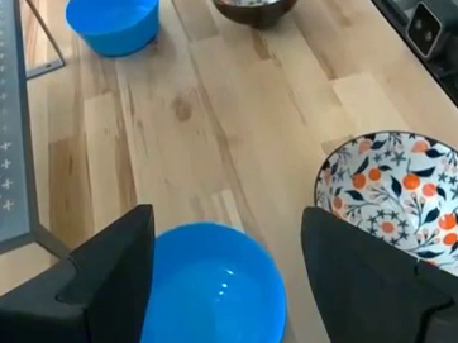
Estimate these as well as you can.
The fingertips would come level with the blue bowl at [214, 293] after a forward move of 17.6 cm.
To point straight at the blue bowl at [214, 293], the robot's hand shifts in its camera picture down.
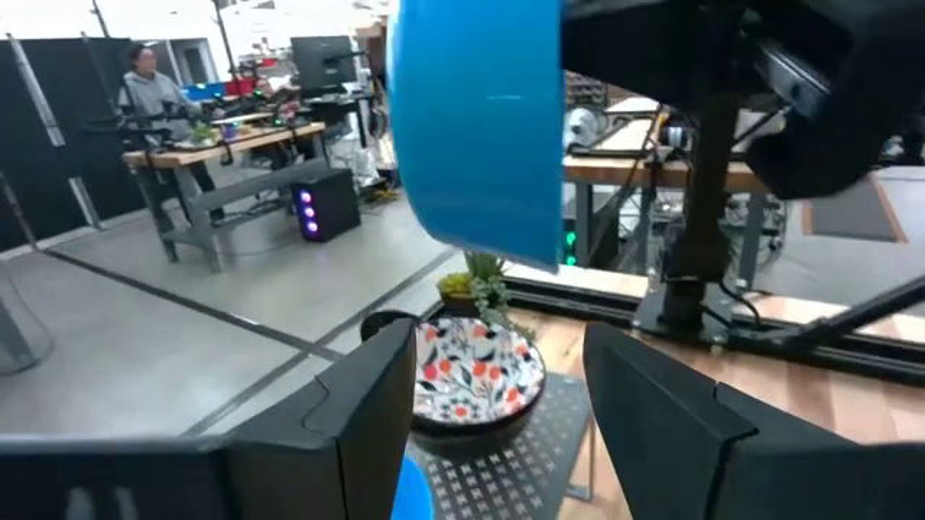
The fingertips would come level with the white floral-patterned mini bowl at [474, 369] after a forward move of 23.7 cm.
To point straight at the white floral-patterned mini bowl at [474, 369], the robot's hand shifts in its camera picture down.
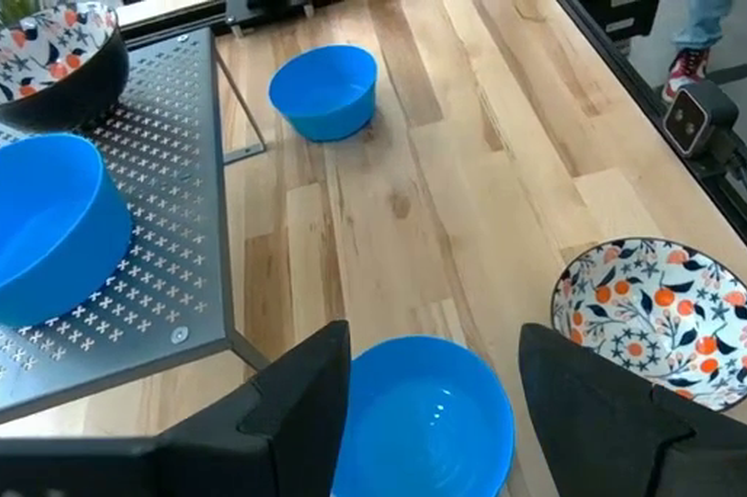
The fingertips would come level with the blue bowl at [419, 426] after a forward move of 17.2 cm.
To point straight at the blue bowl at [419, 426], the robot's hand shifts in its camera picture down.
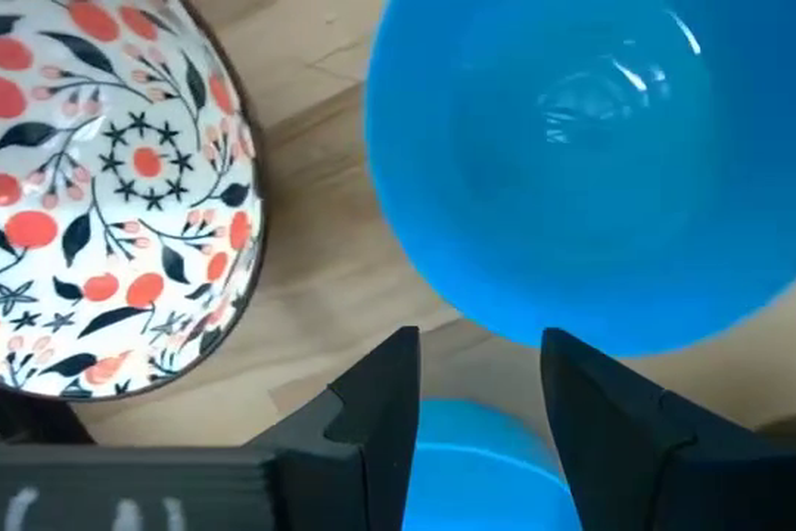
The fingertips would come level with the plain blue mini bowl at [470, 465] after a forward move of 5.7 cm.
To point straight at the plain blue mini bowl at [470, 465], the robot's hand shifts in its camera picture down.
